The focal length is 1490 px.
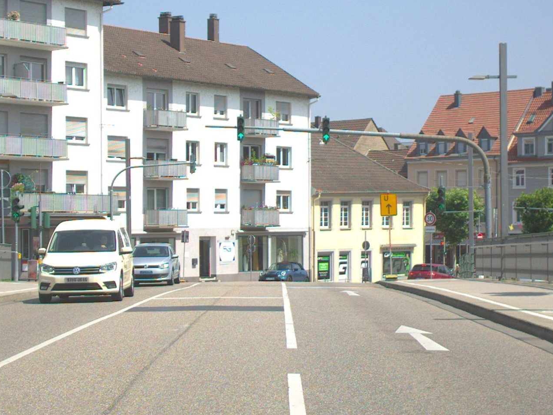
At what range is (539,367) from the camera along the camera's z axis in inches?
600

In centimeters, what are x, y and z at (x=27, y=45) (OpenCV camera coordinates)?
(-1254, -811, 7454)

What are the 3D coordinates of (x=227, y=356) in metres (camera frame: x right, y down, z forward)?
(-0.53, 1.58, 15.92)

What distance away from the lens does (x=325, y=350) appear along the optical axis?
16.7 m

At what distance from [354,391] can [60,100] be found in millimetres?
63765

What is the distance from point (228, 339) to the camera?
1852cm

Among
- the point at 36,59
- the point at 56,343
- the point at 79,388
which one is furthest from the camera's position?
the point at 36,59

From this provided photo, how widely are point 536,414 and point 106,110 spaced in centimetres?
6915

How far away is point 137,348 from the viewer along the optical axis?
55.7ft

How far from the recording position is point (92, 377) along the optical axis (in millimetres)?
13648

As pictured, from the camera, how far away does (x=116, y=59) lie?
79769mm

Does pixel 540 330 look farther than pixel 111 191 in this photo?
No

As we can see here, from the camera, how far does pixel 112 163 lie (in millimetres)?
79610

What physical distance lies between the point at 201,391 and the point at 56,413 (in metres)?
1.69

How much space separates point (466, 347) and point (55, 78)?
60.9 metres

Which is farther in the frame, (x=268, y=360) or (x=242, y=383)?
(x=268, y=360)

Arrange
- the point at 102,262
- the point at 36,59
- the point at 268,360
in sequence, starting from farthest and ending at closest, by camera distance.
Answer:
the point at 36,59, the point at 102,262, the point at 268,360

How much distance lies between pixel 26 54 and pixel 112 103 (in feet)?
22.2

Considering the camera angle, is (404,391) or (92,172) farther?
(92,172)

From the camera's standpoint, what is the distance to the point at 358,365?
1501cm

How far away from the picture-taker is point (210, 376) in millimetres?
13763

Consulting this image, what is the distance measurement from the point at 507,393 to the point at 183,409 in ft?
9.86

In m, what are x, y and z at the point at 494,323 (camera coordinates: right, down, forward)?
(3.31, 1.76, 22.73)
